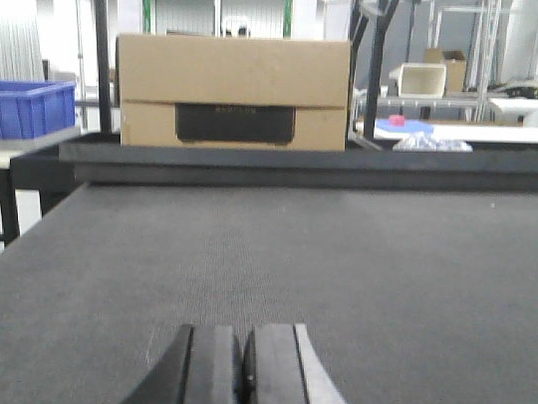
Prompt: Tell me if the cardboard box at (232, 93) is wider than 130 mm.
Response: yes

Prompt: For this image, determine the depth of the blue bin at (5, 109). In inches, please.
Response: about 57.1 in

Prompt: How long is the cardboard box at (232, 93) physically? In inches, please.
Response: about 17.8 in

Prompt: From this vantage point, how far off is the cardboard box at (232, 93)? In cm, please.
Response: about 95.6 cm

